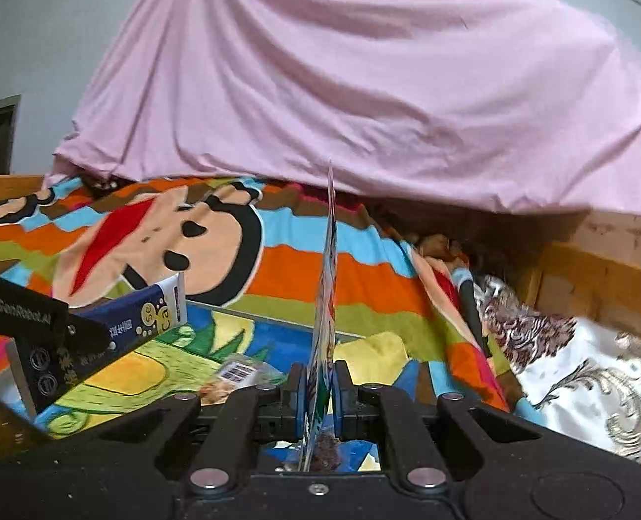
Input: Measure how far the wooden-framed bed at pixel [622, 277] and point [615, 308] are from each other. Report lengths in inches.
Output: Roughly 1.6 in.
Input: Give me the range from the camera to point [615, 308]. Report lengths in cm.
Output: Roughly 35.2 cm.
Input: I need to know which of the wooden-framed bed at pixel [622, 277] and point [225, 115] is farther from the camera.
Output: Point [225, 115].
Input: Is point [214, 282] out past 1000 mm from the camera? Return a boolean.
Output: False
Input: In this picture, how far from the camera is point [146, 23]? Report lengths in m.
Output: Roughly 0.830 m.
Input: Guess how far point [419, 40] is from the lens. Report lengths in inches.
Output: Roughly 23.9 in.
